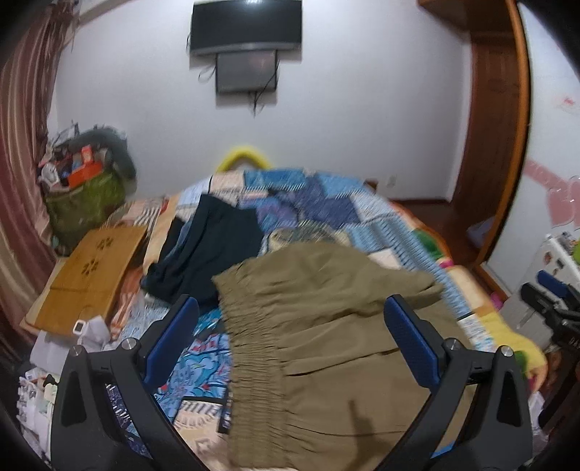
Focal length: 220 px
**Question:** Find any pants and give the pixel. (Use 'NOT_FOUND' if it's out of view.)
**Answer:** (326,337)

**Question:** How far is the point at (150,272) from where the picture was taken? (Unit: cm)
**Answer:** around 40.5 centimeters

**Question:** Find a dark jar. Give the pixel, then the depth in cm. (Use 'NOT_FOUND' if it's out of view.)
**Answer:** NOT_FOUND

